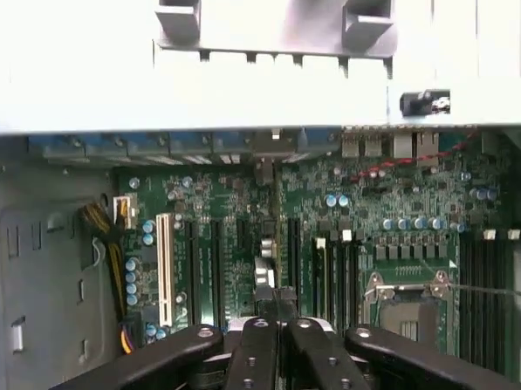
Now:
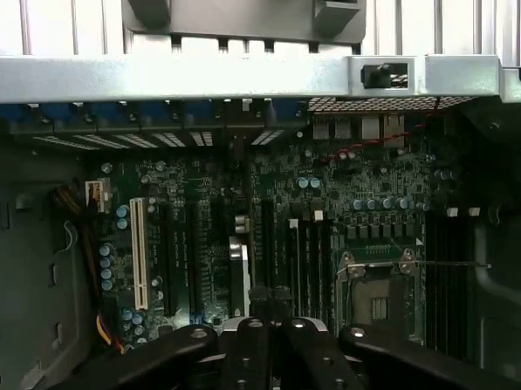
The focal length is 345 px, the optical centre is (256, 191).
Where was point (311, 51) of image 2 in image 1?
[340, 65]
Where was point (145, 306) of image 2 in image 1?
[169, 323]
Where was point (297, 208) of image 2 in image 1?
[324, 227]
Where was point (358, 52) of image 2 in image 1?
[389, 66]
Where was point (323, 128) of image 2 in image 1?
[352, 146]
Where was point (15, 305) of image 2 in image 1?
[44, 324]
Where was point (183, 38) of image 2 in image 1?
[211, 53]
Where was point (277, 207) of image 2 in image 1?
[303, 225]
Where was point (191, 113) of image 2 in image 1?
[220, 138]
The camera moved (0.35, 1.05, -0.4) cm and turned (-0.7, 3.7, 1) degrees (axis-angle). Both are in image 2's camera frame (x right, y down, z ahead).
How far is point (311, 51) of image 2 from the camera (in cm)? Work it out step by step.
In image 1: (340, 65)
Lens distortion: small
With the camera's turn undone = (340, 65) rotated by (0.7, -3.7, -1) degrees = (315, 61)
Disparity in y = 61 - 51 = 10 px
Pixels from centre = 61 - 191 = -130 px
Depth = (focal length * move down - pixels from centre * move ahead) / disparity = (345 * 1.05 - (-130) * (-0.4)) / 10 = (362.25 - 52) / 10 = 310.25 / 10 = 31.0 cm
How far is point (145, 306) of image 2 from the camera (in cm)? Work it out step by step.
In image 1: (169, 323)
Lens distortion: small
With the camera's turn undone = (169, 323) rotated by (0.7, -3.7, -1) degrees = (148, 322)
Disparity in y = 322 - 306 = 16 px
Pixels from centre = 322 - 191 = 131 px
Depth = (focal length * move down - pixels from centre * move ahead) / disparity = (345 * 1.05 - 131 * (-0.4)) / 16 = (362.25 - (-52.4)) / 16 = 414.65 / 16 = 25.9 cm
